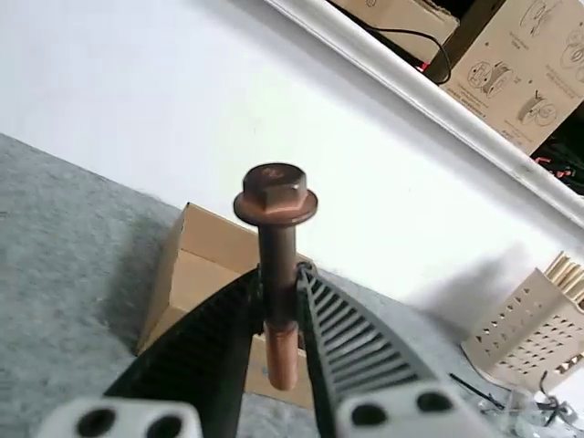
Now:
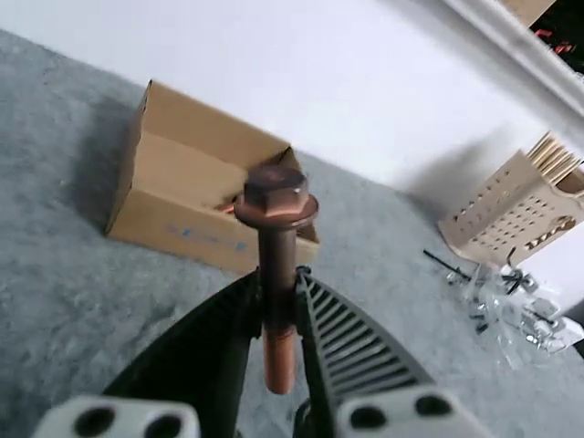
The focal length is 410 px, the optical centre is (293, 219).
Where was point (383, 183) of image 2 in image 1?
[402, 301]
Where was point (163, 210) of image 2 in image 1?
hidden
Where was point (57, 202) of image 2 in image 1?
[92, 318]
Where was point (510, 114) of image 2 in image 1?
[522, 234]
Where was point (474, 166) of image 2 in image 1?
[491, 285]
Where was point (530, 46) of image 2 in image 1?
[534, 172]
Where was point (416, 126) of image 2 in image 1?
[432, 245]
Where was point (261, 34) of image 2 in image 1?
hidden
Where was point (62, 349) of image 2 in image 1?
out of view
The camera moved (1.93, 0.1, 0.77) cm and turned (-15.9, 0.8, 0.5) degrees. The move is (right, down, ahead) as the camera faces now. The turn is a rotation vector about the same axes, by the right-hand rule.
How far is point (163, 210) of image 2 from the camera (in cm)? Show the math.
Match in image 1: hidden, so can't triangulate
Estimated depth ≈ 27.4 cm
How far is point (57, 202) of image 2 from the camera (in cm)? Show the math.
Match in image 1: (92, 318)
Lens distortion: small
With the camera's turn undone = (92, 318) rotated by (15.9, -0.8, -0.5) degrees = (91, 204)
Shift in x = 91 - 57 = 34 px
Pixels from centre = 91 - 293 = -202 px
Depth = (focal length · move right - pixels from centre · move ahead) / shift = (410 · 1.93 - (-202) · 0.77) / 34 = (791.3 - (-155.54)) / 34 = 946.84 / 34 = 27.8 cm
